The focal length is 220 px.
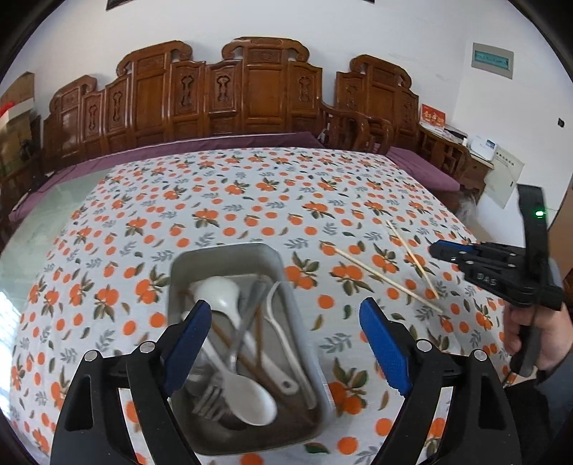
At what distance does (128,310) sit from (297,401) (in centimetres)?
22.7

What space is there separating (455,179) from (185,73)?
177.9cm

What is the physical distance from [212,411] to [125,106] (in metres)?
1.543

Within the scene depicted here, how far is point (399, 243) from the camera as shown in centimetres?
36.2

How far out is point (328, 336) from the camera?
0.229 m

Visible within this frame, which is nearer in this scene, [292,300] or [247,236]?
[292,300]

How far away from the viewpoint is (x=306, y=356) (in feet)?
0.637

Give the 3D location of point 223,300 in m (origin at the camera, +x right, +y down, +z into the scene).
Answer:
(-0.068, 0.063, 0.229)

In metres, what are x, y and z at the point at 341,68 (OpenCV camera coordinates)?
(0.363, -1.146, 1.071)

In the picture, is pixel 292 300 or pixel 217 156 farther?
pixel 217 156

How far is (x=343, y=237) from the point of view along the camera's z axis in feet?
1.176

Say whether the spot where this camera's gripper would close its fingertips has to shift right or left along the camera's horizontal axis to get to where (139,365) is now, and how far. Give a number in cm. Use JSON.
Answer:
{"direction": "left", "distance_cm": 5.4}

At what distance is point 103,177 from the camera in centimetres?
48.7

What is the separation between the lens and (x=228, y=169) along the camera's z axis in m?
0.518

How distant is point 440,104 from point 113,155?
2.470 meters

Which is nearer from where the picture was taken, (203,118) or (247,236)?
(247,236)

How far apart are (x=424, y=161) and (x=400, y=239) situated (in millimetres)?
1141

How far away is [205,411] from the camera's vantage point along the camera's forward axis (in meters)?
0.150

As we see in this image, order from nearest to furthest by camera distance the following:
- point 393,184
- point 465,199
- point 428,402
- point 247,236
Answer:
point 428,402 → point 247,236 → point 393,184 → point 465,199

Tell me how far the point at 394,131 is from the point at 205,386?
1699mm

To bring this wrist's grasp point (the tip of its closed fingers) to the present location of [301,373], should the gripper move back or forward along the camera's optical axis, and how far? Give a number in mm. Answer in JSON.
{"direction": "forward", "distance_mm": 62}

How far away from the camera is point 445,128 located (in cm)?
129.2

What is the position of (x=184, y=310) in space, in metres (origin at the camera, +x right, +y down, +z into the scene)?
(-0.118, 0.078, 0.229)

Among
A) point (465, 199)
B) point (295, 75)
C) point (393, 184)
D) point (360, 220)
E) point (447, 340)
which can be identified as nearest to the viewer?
point (447, 340)

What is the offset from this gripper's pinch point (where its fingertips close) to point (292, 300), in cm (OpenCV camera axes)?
(0.7, 2.5, 9.3)

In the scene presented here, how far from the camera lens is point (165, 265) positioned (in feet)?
0.919

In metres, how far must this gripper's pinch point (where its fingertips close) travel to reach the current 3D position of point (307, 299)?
0.140
